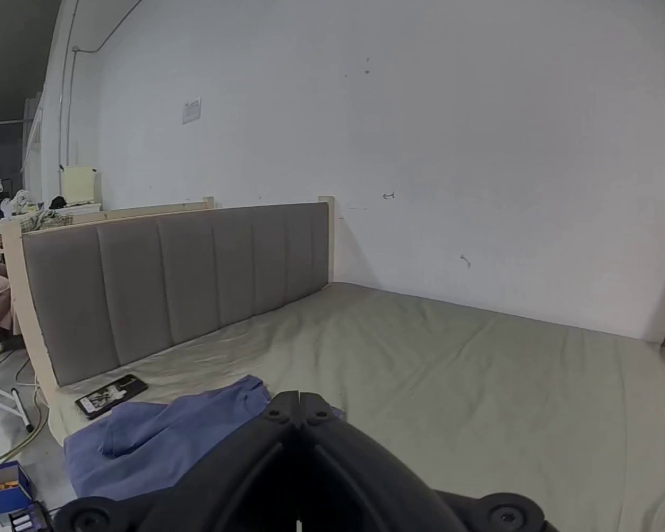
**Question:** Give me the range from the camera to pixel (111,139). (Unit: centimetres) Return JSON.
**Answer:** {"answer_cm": 248.5}

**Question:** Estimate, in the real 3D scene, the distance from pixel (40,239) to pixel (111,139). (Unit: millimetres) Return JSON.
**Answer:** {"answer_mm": 3041}

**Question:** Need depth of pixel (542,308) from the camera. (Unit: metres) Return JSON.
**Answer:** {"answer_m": 0.963}

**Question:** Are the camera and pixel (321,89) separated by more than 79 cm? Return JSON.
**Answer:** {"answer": true}

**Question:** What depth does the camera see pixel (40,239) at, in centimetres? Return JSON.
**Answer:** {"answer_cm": 40.2}

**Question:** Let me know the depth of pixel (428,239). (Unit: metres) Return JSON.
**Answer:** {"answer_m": 1.160}

